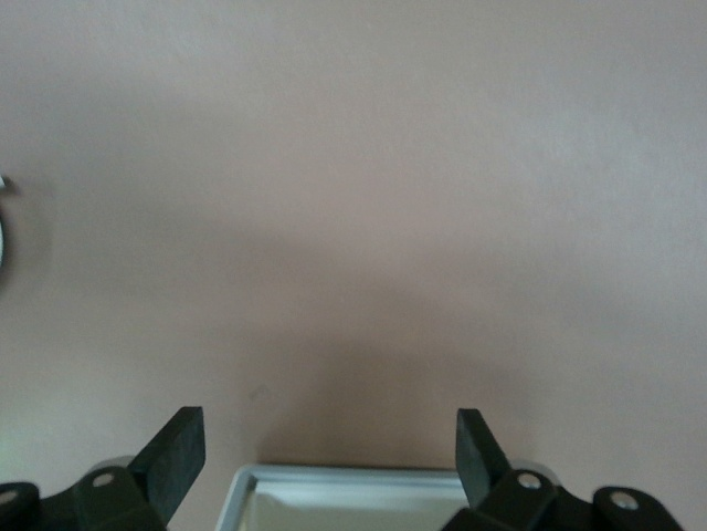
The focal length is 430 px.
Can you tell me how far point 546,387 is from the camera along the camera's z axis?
0.38 meters

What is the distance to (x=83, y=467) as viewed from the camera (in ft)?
1.39

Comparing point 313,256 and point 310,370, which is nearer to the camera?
point 313,256

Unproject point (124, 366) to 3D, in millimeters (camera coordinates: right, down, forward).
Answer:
(-211, 87, 386)

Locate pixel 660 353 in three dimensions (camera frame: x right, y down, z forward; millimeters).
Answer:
(263, 72, 368)

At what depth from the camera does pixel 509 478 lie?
10.9 centimetres

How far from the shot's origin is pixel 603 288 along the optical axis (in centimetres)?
35.1

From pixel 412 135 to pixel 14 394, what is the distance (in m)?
0.43

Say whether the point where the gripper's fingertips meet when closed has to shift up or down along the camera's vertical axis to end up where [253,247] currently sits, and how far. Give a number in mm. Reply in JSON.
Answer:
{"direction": "up", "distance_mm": 81}

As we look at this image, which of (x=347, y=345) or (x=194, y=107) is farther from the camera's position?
(x=347, y=345)

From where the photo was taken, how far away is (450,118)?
0.32 meters

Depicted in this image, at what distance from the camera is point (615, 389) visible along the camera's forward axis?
0.38m

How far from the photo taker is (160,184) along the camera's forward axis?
1.098 ft

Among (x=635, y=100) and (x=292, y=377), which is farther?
(x=292, y=377)

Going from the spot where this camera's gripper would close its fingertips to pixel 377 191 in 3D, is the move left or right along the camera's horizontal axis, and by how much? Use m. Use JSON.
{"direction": "right", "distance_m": 0.026}

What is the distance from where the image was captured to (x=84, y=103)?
0.32 m

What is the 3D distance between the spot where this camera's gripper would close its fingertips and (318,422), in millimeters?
248

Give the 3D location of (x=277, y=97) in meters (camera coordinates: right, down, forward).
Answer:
(-0.058, -0.127, 0.313)

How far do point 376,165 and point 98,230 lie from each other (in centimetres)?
23.1

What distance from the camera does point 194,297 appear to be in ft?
1.19

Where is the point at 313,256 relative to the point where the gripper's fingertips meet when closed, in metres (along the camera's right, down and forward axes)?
(-0.025, -0.074, 0.185)

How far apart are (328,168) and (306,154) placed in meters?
0.02

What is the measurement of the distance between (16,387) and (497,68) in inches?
19.60

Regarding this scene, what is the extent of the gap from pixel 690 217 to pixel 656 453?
0.22 metres

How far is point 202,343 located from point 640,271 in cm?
37.4
